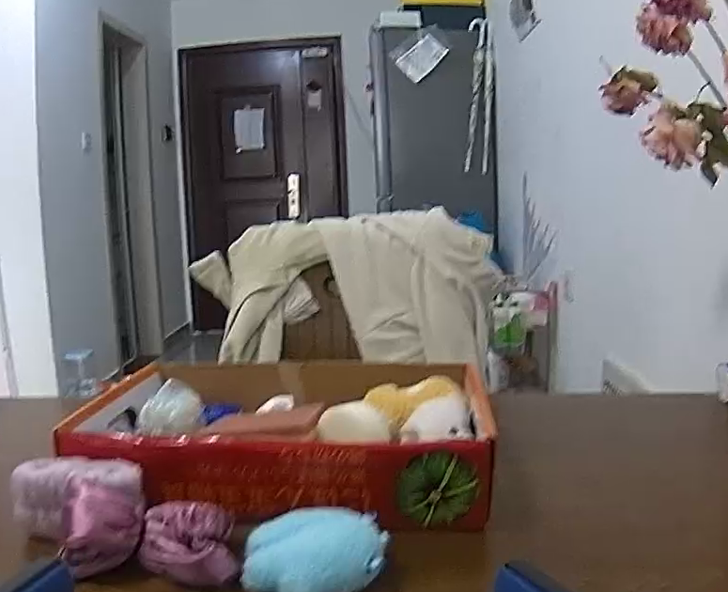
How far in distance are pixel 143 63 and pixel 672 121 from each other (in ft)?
13.310

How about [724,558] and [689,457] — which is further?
[689,457]

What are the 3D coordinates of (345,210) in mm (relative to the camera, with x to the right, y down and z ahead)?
(-126, -609, 4935)

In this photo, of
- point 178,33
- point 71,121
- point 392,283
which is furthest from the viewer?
point 178,33

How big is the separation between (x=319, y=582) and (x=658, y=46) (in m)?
0.716

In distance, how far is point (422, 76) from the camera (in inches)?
123.19

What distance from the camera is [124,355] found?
12.824 feet

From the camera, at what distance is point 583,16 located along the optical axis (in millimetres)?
1695

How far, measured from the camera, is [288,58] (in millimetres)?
4779

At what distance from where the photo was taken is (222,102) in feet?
15.850

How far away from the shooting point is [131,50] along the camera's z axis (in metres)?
4.041

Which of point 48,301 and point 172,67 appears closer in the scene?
point 48,301

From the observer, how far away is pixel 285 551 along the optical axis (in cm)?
38.9

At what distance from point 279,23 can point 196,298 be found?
82.89 inches

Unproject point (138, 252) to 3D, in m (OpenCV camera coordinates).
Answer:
(-1.396, -0.296, 4.220)

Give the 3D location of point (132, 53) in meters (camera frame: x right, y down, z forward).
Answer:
(-1.401, -1.574, 4.065)

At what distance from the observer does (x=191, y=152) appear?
4888 mm

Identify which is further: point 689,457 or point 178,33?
point 178,33

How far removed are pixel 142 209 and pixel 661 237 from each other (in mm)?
3527

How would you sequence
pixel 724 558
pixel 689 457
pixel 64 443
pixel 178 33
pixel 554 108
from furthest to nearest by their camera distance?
pixel 178 33, pixel 554 108, pixel 689 457, pixel 64 443, pixel 724 558

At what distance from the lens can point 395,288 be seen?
51.87 inches

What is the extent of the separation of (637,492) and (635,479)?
0.093 ft

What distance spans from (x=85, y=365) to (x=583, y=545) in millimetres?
3032
